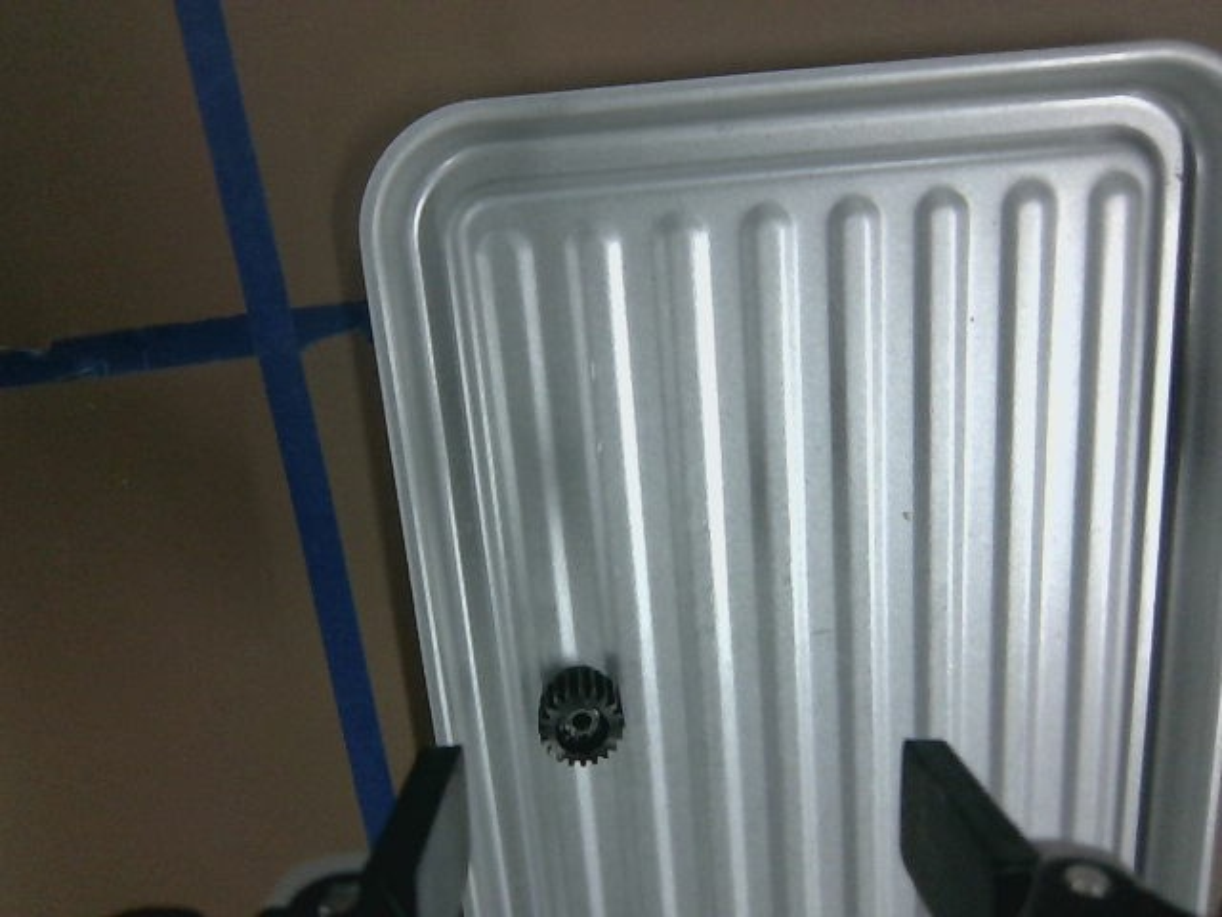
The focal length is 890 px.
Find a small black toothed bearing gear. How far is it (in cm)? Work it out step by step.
Position in the image: (579, 705)
Edge pixels: (581, 665), (581, 765)
Span in the image = 765 - 665 = 100 px
True span ~ 2.4 cm
Distance = focal length * true span / span in the image = 890 * 2.4 / 100 = 21.4 cm
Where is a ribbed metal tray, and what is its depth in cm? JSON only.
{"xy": [783, 373], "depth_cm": 21.2}
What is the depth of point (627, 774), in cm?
23.9
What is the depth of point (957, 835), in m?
0.118
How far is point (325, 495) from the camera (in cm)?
21.8
